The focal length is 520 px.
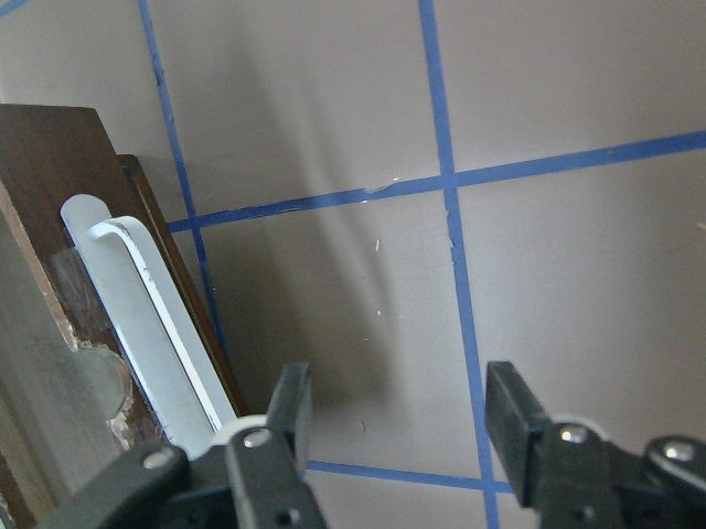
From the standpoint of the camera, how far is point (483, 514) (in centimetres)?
40.6

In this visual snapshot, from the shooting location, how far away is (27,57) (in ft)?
1.642

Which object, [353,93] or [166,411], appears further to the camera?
[353,93]

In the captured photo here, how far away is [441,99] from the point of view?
13.27 inches

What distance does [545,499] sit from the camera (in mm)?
84

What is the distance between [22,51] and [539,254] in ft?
1.697

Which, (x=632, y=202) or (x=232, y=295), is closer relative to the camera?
(x=632, y=202)

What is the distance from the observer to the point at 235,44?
39.4 centimetres

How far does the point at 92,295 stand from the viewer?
0.281m

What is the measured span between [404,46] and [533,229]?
0.146m

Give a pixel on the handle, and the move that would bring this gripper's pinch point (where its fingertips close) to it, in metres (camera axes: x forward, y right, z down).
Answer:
(143, 320), offset (0.132, -0.134, -0.006)

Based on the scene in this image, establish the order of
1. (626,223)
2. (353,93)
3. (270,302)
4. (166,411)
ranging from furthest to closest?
1. (270,302)
2. (353,93)
3. (626,223)
4. (166,411)

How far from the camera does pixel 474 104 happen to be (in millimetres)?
328

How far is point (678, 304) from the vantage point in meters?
0.307

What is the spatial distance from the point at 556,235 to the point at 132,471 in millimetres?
290

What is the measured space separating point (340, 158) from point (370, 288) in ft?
0.330

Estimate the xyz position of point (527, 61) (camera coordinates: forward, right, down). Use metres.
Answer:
(0.309, 0.099, -0.121)

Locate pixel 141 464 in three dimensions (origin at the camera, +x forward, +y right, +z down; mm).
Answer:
(100, -43, 39)
